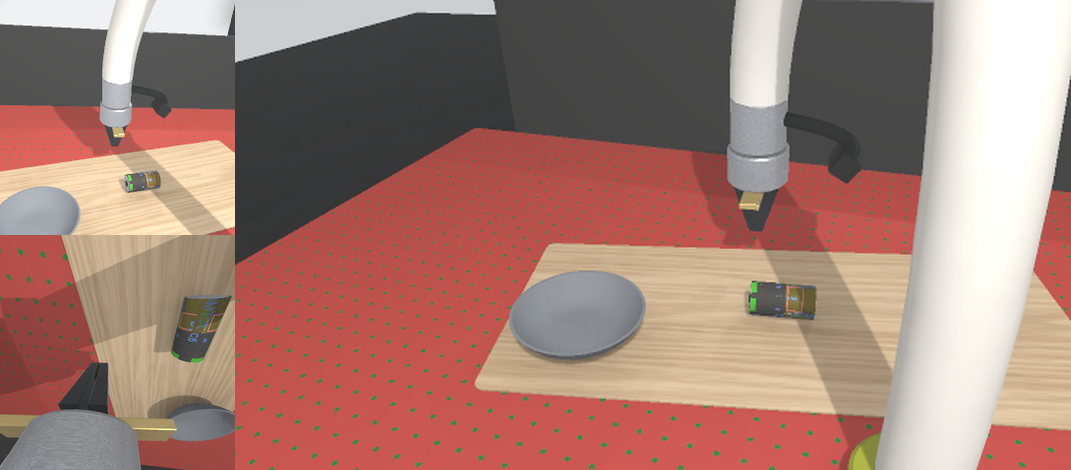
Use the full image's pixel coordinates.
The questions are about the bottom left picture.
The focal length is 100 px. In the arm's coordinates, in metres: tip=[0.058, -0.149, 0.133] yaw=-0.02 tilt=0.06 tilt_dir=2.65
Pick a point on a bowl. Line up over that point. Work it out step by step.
Bowl: at (201, 422)
Spot straight below the gripper: (105, 349)
Error right in the image ~ 0.205 m
Error up in the image ~ -0.165 m
Image right, in the arm's axes = (cos(yaw), sin(yaw)) = (cos(-0.02), sin(-0.02)) = (1.000, -0.020)
Image up, in the arm's axes = (-sin(yaw), cos(yaw)) = (0.020, 1.000)
Move = error right * image right + error up * image up = 0.205 * (1.000, -0.020) + (-0.165) * (0.020, 1.000) = (0.202, -0.169) m
New position = tip + move = (0.058, -0.149) + (0.202, -0.169) = (0.260, -0.318) m
Distance to move = sqrt(0.202**2 + (-0.169)**2) = 0.263 m
Lined up before moving (within 0.02 m)? 0.263 >= 0.02, so no
